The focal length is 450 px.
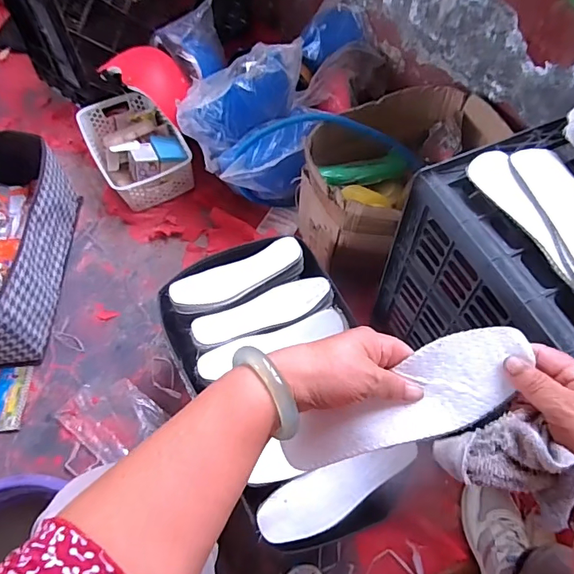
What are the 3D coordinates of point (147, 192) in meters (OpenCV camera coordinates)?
(-0.315, -0.213, 1.070)

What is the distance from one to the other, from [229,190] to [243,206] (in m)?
0.057

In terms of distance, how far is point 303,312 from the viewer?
2.386 feet

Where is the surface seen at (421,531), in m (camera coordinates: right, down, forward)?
(0.226, 0.409, 0.713)

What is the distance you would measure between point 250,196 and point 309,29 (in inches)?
17.18

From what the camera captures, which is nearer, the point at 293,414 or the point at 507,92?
the point at 293,414

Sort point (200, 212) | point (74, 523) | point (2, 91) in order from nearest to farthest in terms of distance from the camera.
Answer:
1. point (74, 523)
2. point (200, 212)
3. point (2, 91)

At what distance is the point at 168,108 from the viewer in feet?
3.570

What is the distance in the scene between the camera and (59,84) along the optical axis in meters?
1.260

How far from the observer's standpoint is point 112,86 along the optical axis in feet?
3.816

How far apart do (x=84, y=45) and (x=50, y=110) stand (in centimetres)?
27.9

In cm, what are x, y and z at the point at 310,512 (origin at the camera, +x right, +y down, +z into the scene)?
(3.2, 29.9, 57.7)

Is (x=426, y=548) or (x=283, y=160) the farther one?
(x=283, y=160)

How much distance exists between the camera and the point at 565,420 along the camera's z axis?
29.1 cm

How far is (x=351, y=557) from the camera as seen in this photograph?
0.705 metres

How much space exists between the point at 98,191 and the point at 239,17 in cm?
75.3

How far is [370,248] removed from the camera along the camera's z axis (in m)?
0.819

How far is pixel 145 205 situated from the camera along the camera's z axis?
1.092 meters

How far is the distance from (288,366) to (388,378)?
0.259ft

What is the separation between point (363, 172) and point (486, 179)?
0.433 m

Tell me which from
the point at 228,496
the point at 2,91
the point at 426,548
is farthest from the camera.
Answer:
the point at 2,91

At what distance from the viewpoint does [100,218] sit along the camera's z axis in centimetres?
109.2

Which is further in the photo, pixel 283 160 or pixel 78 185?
pixel 78 185
